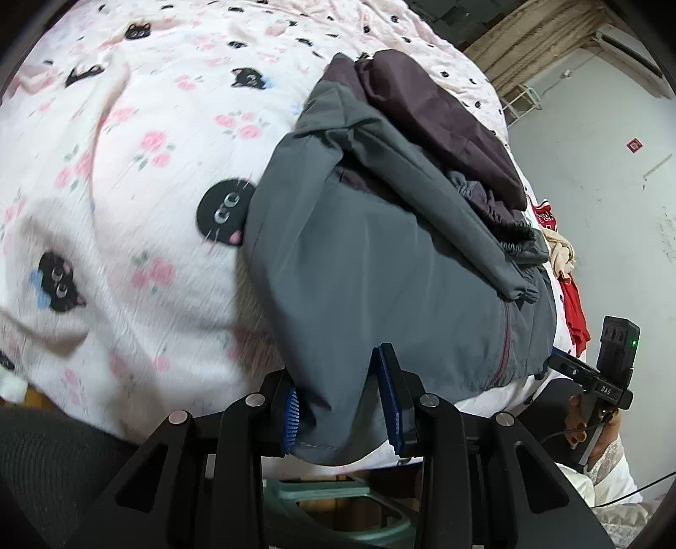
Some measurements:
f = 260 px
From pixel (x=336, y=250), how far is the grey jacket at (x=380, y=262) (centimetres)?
2.0 cm.
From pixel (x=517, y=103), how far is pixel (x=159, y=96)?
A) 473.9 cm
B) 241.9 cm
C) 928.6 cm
B
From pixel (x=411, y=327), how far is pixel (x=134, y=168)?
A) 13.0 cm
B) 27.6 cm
A
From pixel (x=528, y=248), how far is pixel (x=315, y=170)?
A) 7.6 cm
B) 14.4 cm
B
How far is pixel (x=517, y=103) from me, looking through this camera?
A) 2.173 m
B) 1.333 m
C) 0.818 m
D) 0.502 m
B
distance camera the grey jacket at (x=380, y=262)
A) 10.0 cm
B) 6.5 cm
A
